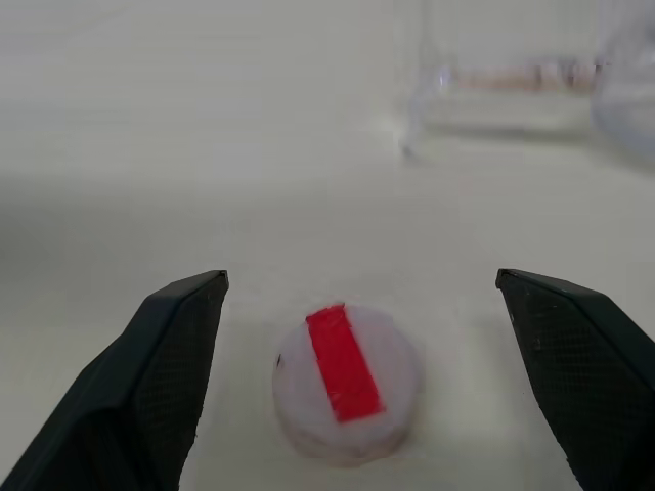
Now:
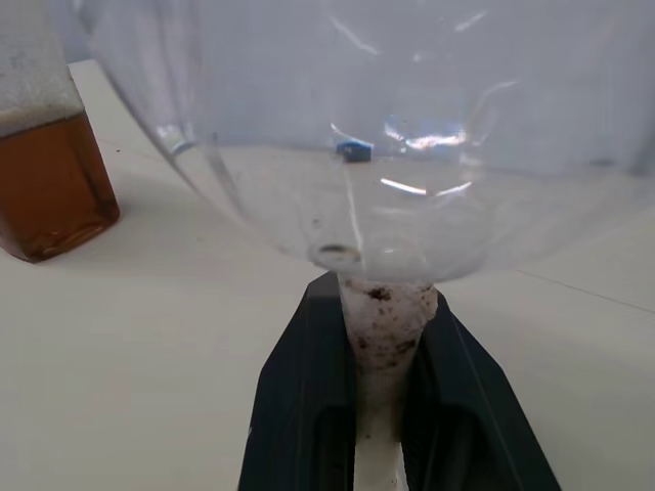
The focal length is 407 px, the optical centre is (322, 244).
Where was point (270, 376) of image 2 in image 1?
on the gripper
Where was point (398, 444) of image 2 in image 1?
on the gripper
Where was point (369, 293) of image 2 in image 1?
moved
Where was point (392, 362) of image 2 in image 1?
moved
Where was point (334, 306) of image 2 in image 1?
on the gripper
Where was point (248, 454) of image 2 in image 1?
on the gripper
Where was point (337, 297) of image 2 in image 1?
on the gripper
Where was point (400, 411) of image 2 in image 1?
on the gripper
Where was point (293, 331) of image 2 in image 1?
on the gripper
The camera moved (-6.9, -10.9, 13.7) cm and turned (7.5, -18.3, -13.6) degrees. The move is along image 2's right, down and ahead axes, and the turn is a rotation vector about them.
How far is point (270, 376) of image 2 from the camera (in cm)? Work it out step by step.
Same point in image 1: it moves with the camera, so can't triangulate
Depth by eye ≈ 6.0 cm
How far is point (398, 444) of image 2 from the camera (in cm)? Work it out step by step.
Same point in image 1: it moves with the camera, so can't triangulate
Depth by eye ≈ 7.2 cm
